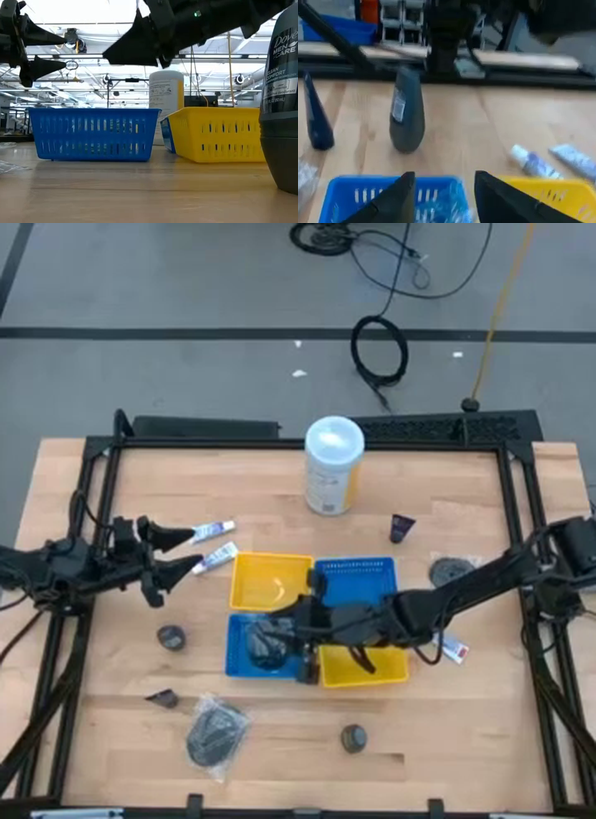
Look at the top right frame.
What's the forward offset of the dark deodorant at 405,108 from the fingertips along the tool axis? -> 17.2cm
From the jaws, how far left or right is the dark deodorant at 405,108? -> 2.7cm left
